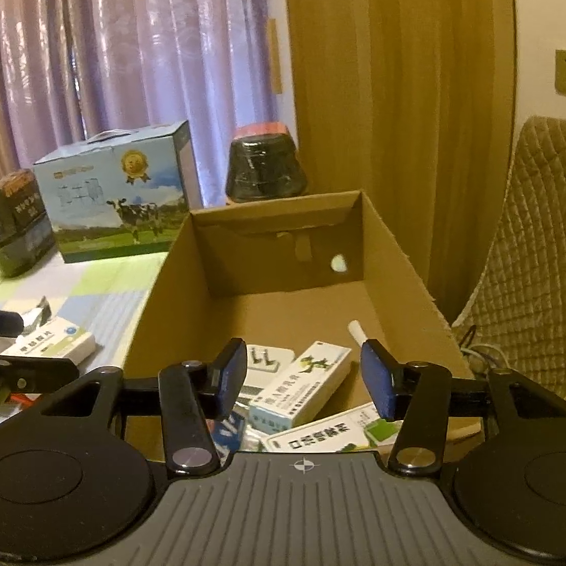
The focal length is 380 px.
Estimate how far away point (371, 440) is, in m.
0.262
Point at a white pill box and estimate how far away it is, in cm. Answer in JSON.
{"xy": [294, 396], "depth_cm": 29.3}
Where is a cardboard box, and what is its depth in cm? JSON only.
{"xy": [116, 191], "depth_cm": 57.8}
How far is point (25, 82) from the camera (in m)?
1.229
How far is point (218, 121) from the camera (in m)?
1.459
